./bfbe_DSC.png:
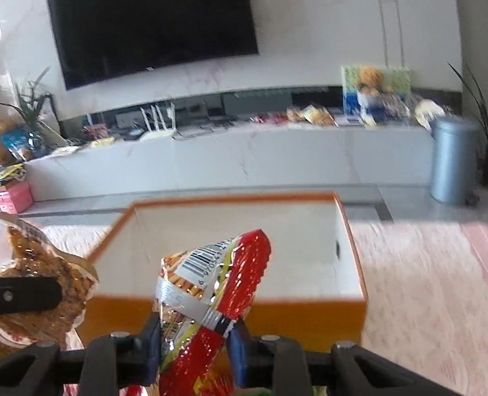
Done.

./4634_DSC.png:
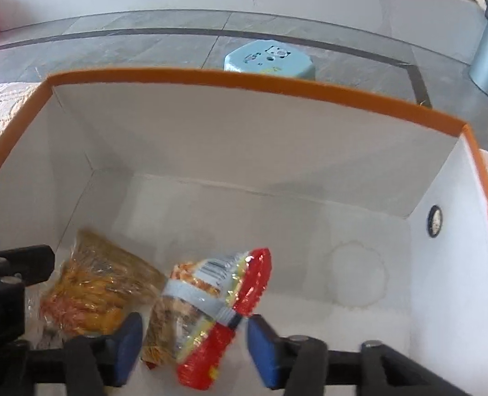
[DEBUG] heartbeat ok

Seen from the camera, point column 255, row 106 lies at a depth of 0.7 ft.
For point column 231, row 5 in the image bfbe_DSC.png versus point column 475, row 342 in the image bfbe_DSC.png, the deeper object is point column 231, row 5 in the image bfbe_DSC.png.
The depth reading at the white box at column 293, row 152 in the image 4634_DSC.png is 0.8 ft.
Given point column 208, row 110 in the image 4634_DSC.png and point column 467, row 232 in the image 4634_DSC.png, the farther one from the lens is point column 208, row 110 in the image 4634_DSC.png.
